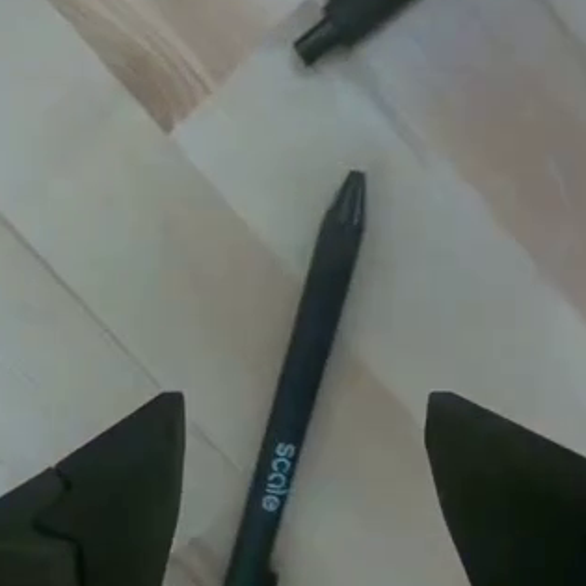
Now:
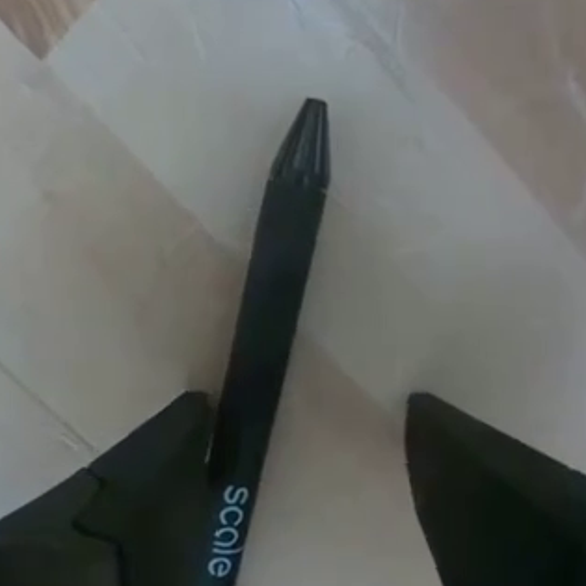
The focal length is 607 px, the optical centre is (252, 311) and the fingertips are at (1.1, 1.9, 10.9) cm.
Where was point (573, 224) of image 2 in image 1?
[548, 268]
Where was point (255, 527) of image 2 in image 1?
[299, 477]
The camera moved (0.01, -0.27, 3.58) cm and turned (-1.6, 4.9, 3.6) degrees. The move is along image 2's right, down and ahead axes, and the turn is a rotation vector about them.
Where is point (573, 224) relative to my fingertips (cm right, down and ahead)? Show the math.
In image 1: (548, 268)
Lens distortion: small
With the camera's turn undone = (548, 268) rotated by (1.6, -4.9, -3.6) degrees = (483, 237)
Disparity in x = 483 - 573 = -90 px
Pixels from centre = 483 - 252 = 231 px
Depth = (focal length · move right - pixels from centre · move ahead) / disparity = (607 · 0.01 - 231 · 3.58) / (-90) = (6.07 - 826.98) / (-90) = -820.91 / (-90) = 9.1 cm
Right of the camera = (x - centre x) · depth / focal length = (573 - 252) · 9.1 / 607 = 4.8 cm
Down from the camera = (y - centre y) · depth / focal length = (224 - 311) · 9.1 / 607 = -1.3 cm
Offset = (right, down, depth) - fingertips = (4.8, -1.3, 9.1) - (1.1, 1.9, 10.9) = (3.7, -3.2, -1.8) cm
Would the fingertips close on that exact spot? no
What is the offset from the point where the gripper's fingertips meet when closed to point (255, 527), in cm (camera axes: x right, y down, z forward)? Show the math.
In image 1: (299, 477)
Lens distortion: small
With the camera's turn undone = (299, 477) rotated by (1.6, -4.9, -3.6) degrees = (257, 457)
Disparity in y = 457 - 527 = -70 px
Pixels from centre = 457 - 311 = 146 px
Depth = (focal length · move down - pixels from centre · move ahead) / disparity = (607 · (-0.27) - 146 · 3.58) / (-70) = (-163.89 - 522.68) / (-70) = -686.57 / (-70) = 9.8 cm
Right of the camera = (x - centre x) · depth / focal length = (255 - 252) · 9.8 / 607 = 0.0 cm
Down from the camera = (y - centre y) · depth / focal length = (527 - 311) · 9.8 / 607 = 3.5 cm
Offset = (right, down, depth) - fingertips = (0.0, 3.5, 9.8) - (1.1, 1.9, 10.9) = (-1.1, 1.6, -1.1) cm
Would the fingertips close on that exact spot? maybe
